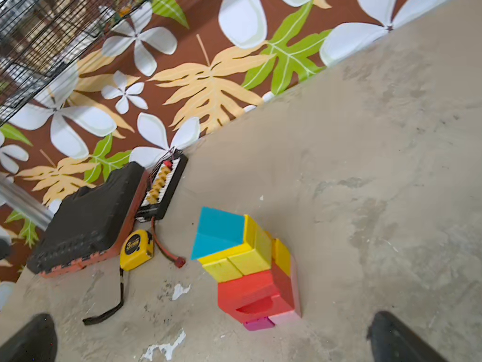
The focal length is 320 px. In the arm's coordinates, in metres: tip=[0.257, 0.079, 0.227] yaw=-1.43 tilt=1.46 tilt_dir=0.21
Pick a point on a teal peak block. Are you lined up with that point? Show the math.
Teal peak block: pixel (219, 233)
Where the gripper would land, going straight down: below the image
Offset right in the image ≈ -0.058 m
Offset up in the image ≈ 0.140 m
Image right, in the arm's axes = (cos(yaw), sin(yaw)) = (cos(-1.43), sin(-1.43)) = (0.140, -0.990)
Image up, in the arm's axes = (-sin(yaw), cos(yaw)) = (0.990, 0.140)
Move = offset right × image right + offset up × image up = -0.058 × (0.140, -0.990) + 0.140 × (0.990, 0.140) = (0.130, 0.077) m
New position = tip + move = (0.257, 0.079) + (0.130, 0.077) = (0.387, 0.156) m
Length of the move = √(0.130² + 0.077²) = 0.151 m
Lined up (within 0.02 m)? 0.151 ≥ 0.02, so no
